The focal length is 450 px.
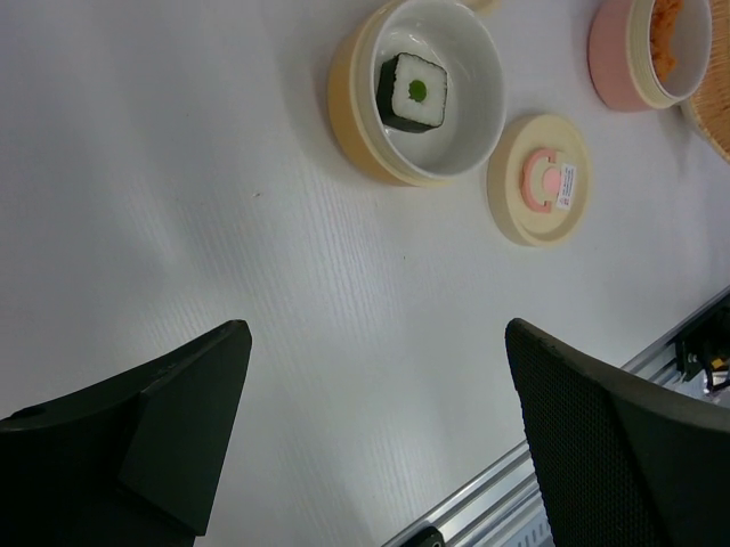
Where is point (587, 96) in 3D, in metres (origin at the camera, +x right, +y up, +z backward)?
(0.209, 0.171, -0.425)

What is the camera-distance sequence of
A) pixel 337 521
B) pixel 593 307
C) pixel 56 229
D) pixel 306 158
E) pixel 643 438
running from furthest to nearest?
pixel 593 307, pixel 337 521, pixel 306 158, pixel 56 229, pixel 643 438

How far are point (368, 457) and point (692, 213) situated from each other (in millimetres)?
511

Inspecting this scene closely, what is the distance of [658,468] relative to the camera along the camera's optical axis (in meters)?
0.068

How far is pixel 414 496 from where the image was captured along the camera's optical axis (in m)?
0.375

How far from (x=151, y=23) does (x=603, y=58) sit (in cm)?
37.8

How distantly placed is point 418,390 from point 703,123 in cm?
42.4

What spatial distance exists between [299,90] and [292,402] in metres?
0.206

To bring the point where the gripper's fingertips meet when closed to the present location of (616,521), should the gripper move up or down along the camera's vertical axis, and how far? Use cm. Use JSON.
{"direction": "down", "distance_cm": 2.6}

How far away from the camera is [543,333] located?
128 mm

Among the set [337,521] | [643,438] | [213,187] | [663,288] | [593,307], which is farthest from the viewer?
[663,288]

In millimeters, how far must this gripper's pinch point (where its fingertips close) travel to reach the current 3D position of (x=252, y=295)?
153

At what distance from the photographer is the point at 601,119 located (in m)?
0.440

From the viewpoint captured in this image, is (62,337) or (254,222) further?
(254,222)

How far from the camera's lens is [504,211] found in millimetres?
371

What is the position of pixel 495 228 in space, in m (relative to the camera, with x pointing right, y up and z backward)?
(0.108, 0.039, -0.384)

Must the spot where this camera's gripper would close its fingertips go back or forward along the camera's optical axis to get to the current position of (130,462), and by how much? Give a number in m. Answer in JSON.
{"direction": "back", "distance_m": 0.069}

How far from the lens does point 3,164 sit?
0.211m

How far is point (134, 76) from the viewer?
0.768 feet

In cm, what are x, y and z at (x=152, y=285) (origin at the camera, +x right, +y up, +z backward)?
(-12.4, -0.6, -25.1)

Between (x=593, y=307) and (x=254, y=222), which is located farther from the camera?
(x=593, y=307)

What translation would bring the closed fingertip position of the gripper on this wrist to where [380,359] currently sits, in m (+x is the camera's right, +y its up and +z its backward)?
(0.006, -0.046, -0.190)

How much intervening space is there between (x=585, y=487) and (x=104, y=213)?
9.74 inches

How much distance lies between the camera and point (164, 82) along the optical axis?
242 mm

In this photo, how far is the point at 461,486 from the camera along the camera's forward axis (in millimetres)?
404

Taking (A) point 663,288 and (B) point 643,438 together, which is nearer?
(B) point 643,438

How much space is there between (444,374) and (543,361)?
266mm
